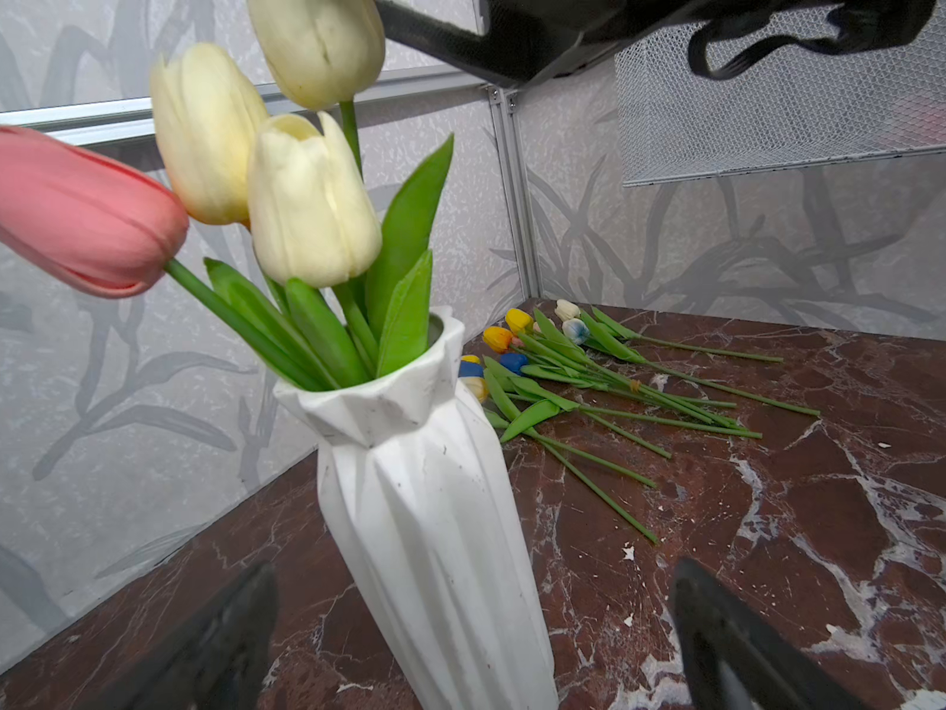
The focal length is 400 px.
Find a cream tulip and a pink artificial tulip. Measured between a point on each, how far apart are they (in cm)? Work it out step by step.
Cream tulip: at (316, 228), depth ≈ 10.7 cm
Pink artificial tulip: at (87, 218), depth ≈ 10.0 cm
Difference across the image ≈ 5.5 cm
Depth difference = 10.7 - 10.0 = 0.7 cm
Distance = √(difference across the image² + depth difference²) = √(5.5² + 0.7²) = 5.5 cm
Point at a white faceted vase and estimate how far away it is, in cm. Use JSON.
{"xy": [414, 486], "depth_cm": 14.0}
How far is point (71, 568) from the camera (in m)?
0.41
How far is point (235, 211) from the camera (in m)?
0.12
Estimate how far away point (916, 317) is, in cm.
48.3
